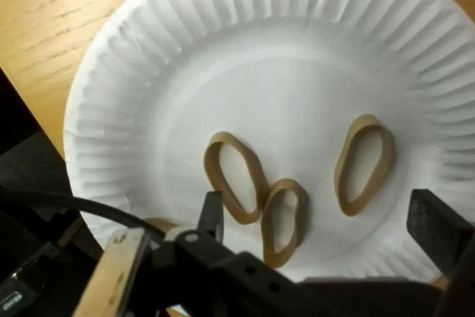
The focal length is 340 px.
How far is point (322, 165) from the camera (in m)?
0.19
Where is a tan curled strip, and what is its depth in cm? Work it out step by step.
Pixel: (365, 125)
Edges: (347, 215), (379, 121)
Size in the image = √((379 - 347)² + (215 - 121)²) = 99 px
True size ≈ 5.5 cm
Distance = focal length × true size / size in the image = 340 × 5.5 / 99 = 18.9 cm
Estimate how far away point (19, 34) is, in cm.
16.6
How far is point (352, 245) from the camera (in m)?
0.21
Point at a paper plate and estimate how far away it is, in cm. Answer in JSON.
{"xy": [263, 69], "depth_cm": 16.7}
